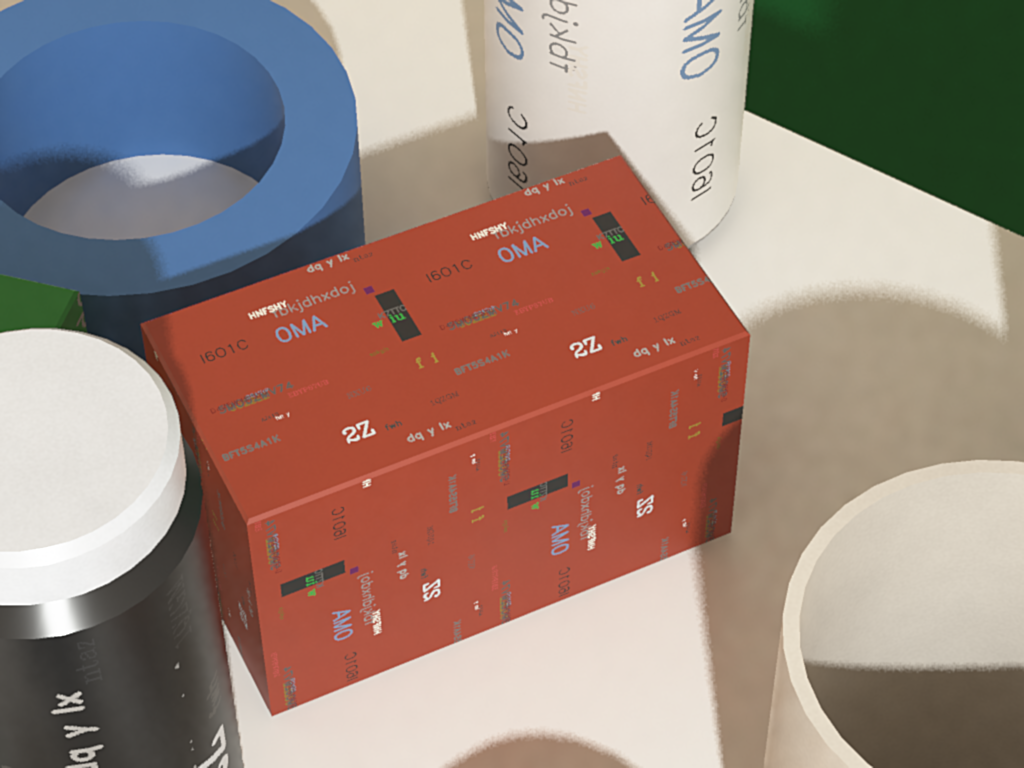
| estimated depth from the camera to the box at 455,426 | 570 mm |
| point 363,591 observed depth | 590 mm |
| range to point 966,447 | 659 mm |
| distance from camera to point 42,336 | 500 mm |
